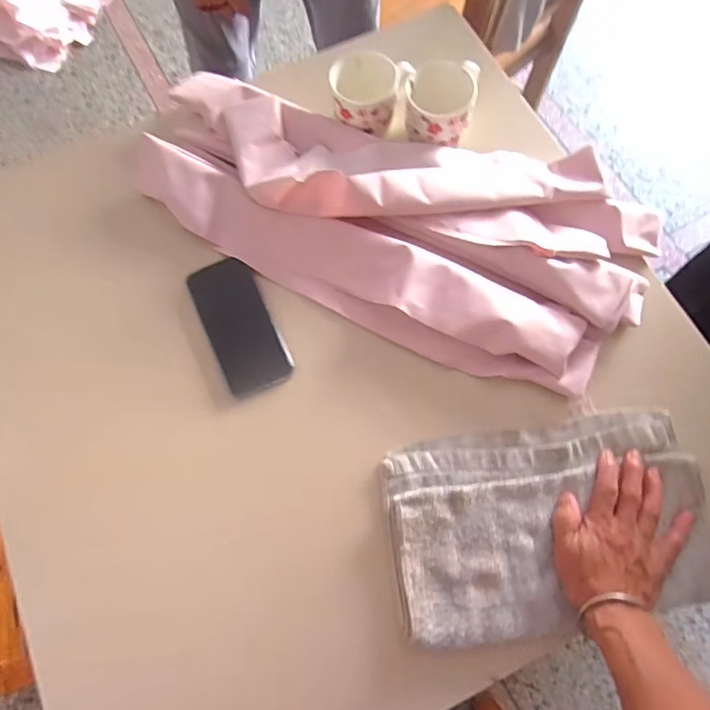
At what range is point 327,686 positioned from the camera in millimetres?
534

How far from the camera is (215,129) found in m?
0.665

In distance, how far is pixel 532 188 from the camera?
0.614 m

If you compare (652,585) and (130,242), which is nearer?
(652,585)

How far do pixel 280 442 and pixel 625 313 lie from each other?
0.415 m

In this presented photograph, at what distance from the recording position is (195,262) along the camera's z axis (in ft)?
2.079

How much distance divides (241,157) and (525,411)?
44.8 cm

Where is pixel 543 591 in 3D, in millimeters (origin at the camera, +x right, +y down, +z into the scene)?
(184, 231, 508)

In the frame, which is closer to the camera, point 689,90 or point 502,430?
point 502,430

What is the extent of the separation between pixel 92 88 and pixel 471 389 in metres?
1.537

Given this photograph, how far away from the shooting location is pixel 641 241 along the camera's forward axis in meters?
0.623

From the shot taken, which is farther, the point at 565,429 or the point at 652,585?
the point at 565,429

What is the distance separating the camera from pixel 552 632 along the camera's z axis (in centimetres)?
50.6

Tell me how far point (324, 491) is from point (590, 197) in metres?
0.476

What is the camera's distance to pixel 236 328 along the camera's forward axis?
0.608 meters

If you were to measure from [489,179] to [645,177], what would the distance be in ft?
3.482

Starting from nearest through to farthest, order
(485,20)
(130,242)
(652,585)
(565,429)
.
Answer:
(652,585) → (565,429) → (130,242) → (485,20)

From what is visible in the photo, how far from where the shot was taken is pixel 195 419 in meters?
0.598

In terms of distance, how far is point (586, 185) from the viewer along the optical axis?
2.073 ft

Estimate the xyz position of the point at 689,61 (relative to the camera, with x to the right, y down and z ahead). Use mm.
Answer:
(1044, -918, 1625)

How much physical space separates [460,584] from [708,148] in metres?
1.554

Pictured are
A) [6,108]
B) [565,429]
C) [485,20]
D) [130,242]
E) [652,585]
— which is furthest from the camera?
[6,108]

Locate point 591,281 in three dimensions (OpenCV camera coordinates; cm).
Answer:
(26.1, -8.1, 57.4)
